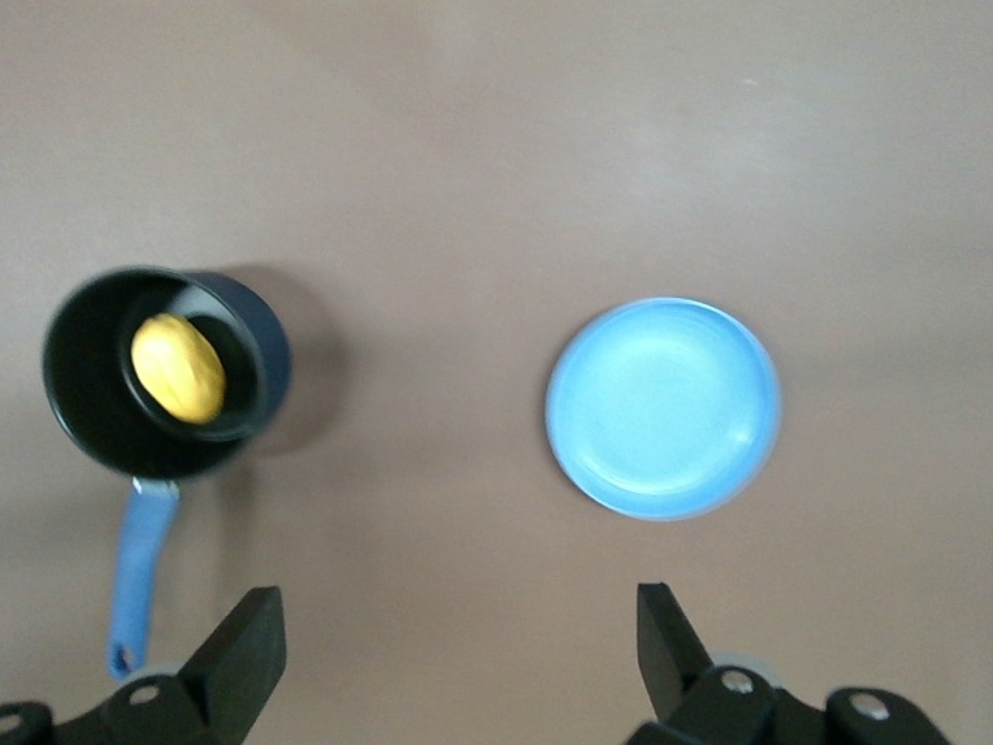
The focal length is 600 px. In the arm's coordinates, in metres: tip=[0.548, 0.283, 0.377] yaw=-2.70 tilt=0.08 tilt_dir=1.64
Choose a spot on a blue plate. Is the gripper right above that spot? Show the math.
Blue plate: pixel (663, 391)
Where the gripper would land: (496, 360)
Gap right in the image ≈ 0.149 m
Gap up in the image ≈ -0.028 m
Image right, in the arm's axes = (cos(yaw), sin(yaw)) = (cos(-2.70), sin(-2.70)) = (-0.904, -0.427)
Image up, in the arm's axes = (-sin(yaw), cos(yaw)) = (0.427, -0.904)
Move = gap right × image right + gap up × image up = 0.149 × (-0.904, -0.427) + (-0.028) × (0.427, -0.904) = (-0.147, -0.038) m
Goal = tip + move = (0.548, 0.283) + (-0.147, -0.038) = (0.401, 0.245) m
Length of the move = √((-0.147)² + (-0.038)²) = 0.152 m
Lined up (within 0.02 m)? 0.152 ≥ 0.02, so no
